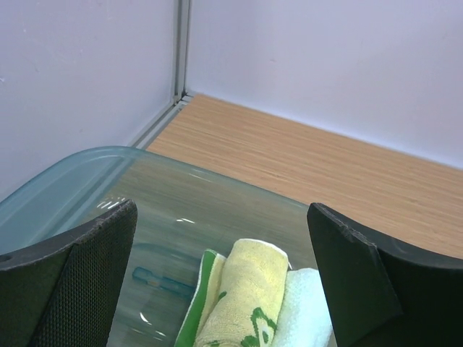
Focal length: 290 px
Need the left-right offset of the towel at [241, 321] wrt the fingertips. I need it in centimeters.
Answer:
Looks like 1.1 centimeters right.
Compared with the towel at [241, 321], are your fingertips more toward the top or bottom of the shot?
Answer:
The fingertips are nearer the top of the shot than the towel at [241, 321].
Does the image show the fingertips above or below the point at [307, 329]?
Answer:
The fingertips appear above the point at [307, 329] in the image.
